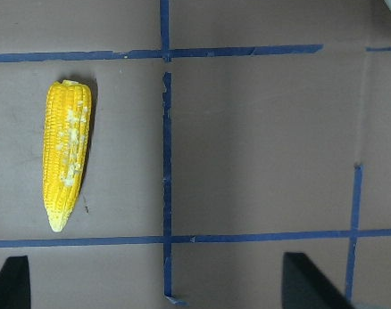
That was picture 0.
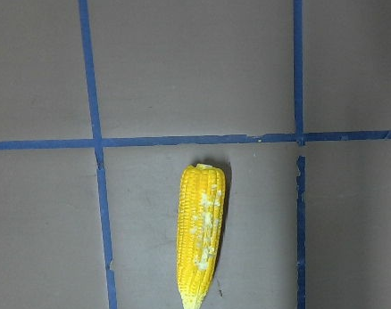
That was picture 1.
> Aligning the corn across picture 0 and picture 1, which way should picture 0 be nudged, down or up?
down
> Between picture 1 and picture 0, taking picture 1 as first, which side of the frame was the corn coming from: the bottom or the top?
the bottom
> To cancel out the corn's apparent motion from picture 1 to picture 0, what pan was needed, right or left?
left
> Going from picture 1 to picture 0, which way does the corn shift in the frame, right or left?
left
